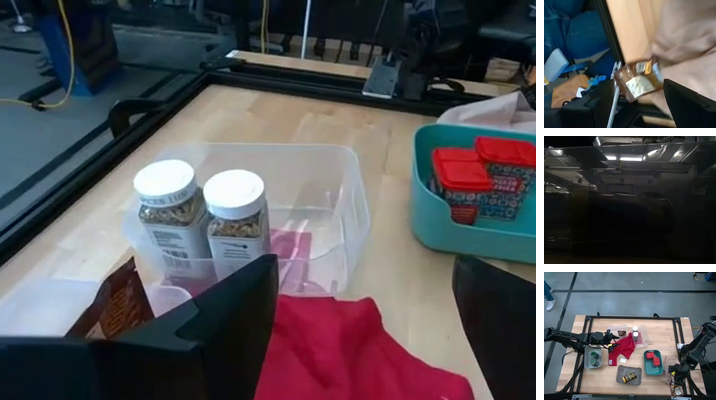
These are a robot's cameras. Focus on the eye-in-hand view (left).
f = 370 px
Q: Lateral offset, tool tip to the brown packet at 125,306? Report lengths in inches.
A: left 4.9 in
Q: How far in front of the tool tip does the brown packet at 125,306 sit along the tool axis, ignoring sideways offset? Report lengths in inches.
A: 3.3 in
